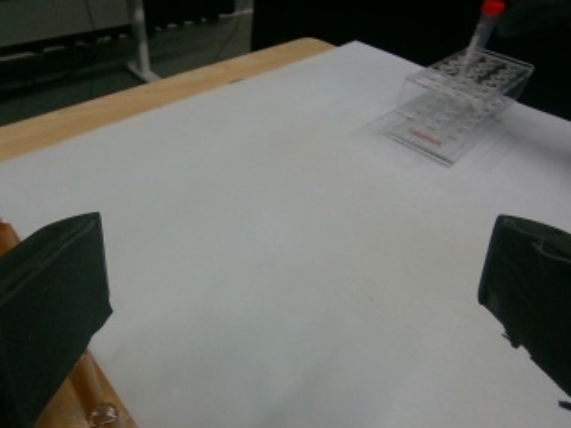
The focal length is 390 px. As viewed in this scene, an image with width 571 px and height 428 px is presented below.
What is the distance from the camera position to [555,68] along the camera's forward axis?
31.35 inches

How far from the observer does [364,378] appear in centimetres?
23.5

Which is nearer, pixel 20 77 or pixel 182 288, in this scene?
pixel 182 288

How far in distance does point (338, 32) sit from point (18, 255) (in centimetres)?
145.3

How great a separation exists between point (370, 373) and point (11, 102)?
1818mm

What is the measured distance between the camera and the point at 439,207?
0.37 metres

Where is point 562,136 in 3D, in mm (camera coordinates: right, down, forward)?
(345, -97, 508)

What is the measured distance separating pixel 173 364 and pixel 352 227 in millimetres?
181

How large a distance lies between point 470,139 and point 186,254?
0.36 metres

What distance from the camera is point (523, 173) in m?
0.43

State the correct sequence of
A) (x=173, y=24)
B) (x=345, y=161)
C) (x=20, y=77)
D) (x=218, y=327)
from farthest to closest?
1. (x=173, y=24)
2. (x=20, y=77)
3. (x=345, y=161)
4. (x=218, y=327)

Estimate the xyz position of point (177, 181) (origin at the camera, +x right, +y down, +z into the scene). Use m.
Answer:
(-0.099, -0.030, 0.346)

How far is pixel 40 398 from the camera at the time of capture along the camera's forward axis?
0.208 ft

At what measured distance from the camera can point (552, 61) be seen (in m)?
0.80

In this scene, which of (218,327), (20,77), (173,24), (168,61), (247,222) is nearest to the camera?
(218,327)

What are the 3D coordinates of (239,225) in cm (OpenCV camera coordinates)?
(-3.8, 1.0, 31.5)

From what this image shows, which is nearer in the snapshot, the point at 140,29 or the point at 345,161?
the point at 345,161

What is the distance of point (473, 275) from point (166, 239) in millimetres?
239

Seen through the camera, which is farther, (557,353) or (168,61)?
(168,61)

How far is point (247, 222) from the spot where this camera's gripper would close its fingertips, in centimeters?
21.0

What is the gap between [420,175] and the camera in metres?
0.40

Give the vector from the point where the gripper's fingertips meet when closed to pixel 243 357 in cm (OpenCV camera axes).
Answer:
(-2.7, 8.0, 12.0)

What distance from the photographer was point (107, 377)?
21.0 centimetres

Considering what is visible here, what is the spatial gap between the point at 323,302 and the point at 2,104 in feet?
5.81

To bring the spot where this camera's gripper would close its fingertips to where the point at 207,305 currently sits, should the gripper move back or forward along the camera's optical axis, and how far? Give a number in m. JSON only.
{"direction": "forward", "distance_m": 0.142}

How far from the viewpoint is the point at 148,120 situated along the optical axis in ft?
1.36

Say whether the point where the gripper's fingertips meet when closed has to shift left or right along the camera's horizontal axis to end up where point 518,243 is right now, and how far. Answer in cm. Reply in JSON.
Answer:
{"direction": "right", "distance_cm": 4.4}
